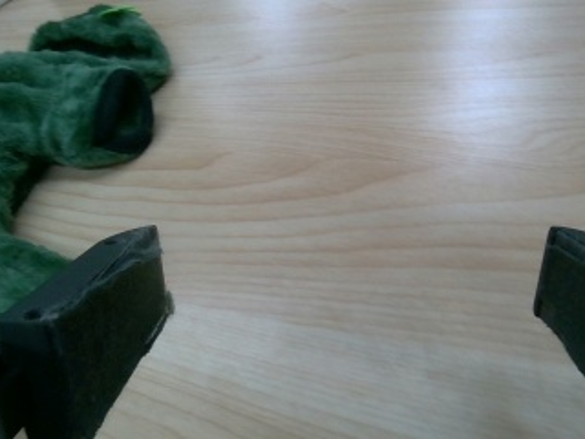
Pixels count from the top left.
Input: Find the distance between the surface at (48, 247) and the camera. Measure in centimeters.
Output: 19.6 cm
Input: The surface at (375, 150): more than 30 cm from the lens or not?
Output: no
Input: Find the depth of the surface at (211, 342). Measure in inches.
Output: 5.7 in
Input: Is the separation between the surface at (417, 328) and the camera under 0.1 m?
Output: no
